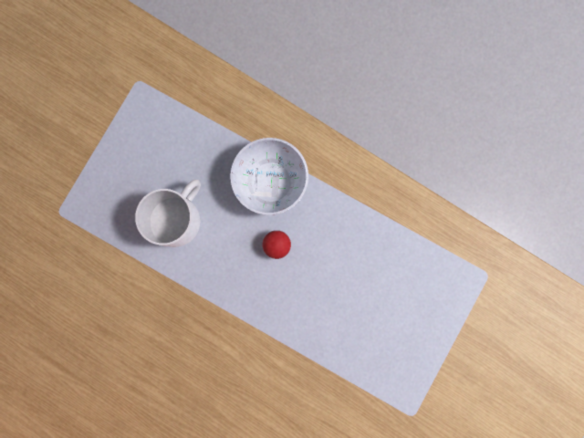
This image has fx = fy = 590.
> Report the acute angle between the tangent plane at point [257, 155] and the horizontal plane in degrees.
61
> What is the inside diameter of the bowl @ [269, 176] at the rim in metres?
0.11
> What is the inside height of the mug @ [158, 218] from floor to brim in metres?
0.07
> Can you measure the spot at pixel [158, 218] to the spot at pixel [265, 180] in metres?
0.17
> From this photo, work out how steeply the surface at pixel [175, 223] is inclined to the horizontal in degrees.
0
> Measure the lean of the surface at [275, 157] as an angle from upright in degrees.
36
